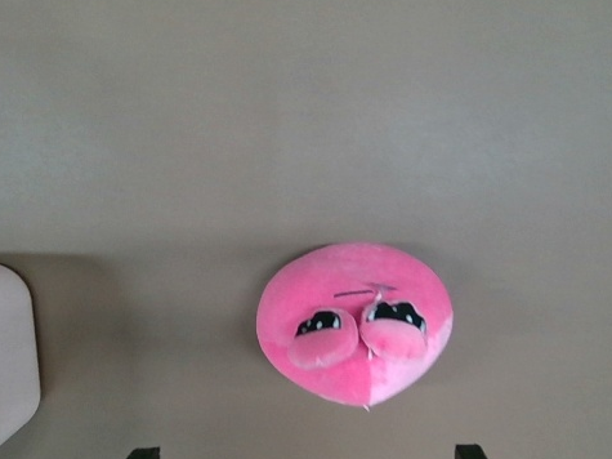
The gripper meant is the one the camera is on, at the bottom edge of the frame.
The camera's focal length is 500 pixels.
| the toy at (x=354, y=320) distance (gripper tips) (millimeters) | 243 |
